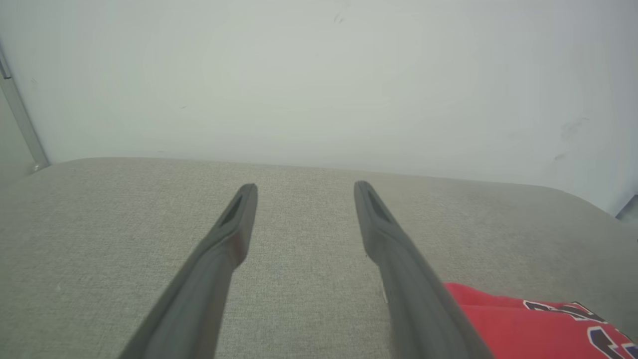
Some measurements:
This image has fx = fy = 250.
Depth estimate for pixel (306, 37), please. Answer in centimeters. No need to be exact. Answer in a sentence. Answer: Pixel (306, 37) sits 50 cm from the camera.
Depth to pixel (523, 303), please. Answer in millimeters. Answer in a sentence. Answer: The z-distance from the camera to pixel (523, 303) is 238 mm.
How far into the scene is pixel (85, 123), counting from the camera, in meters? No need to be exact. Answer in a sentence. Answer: The range from the camera to pixel (85, 123) is 0.55 m.
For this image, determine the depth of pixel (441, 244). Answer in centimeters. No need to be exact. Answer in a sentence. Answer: The camera is separated from pixel (441, 244) by 31 cm.
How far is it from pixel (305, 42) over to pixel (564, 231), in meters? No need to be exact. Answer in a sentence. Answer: The distance of pixel (305, 42) from pixel (564, 231) is about 0.57 m.
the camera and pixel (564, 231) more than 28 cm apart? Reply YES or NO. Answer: YES
